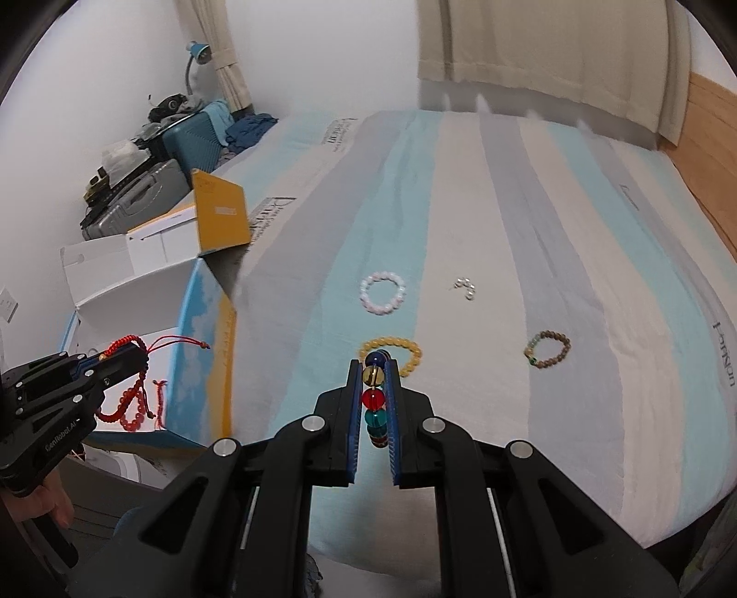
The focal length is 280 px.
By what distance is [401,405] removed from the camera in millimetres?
84

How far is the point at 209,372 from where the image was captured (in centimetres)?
28.0

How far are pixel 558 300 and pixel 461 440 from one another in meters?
0.379

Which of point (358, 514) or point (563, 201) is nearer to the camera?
point (358, 514)

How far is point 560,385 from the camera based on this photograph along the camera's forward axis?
0.909 ft

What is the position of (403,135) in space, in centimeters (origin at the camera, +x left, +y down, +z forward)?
(-9.0, -54.5, 82.8)

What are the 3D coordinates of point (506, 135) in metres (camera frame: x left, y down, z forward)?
(-0.441, -0.560, 0.774)

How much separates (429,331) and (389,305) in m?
0.063

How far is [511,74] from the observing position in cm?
70.3

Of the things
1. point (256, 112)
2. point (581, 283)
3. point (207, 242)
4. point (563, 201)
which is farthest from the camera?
point (256, 112)

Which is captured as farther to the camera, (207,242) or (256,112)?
(256,112)

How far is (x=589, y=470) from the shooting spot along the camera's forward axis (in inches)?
8.07

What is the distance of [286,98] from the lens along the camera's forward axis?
101.6 centimetres

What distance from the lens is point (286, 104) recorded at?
104.4cm

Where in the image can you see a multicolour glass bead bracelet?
(374, 400)

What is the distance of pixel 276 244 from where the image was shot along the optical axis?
507 millimetres

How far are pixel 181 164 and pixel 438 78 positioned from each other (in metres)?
1.043

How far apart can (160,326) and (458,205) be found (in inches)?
24.02
